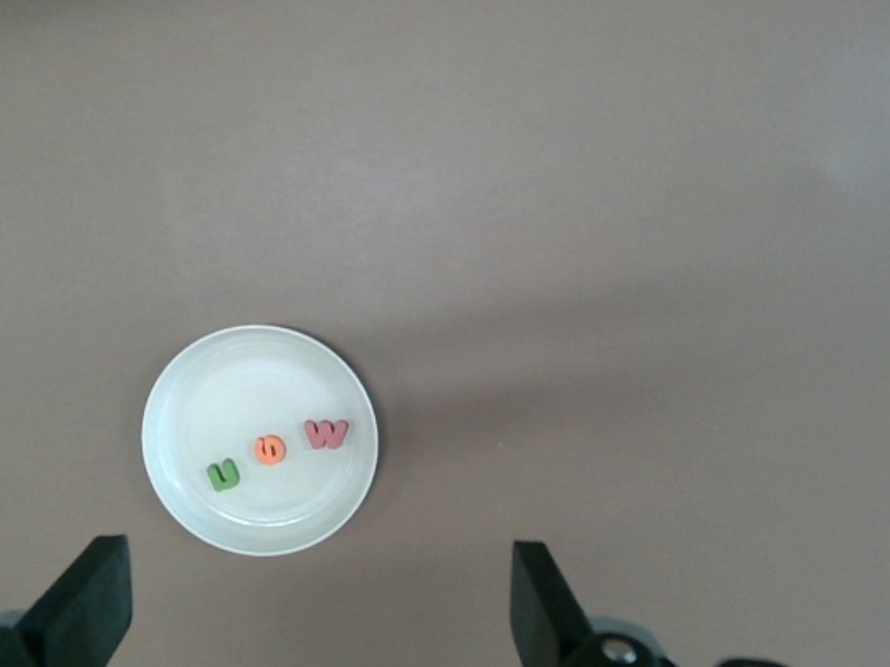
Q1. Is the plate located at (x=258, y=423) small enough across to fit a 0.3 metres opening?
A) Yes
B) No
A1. A) Yes

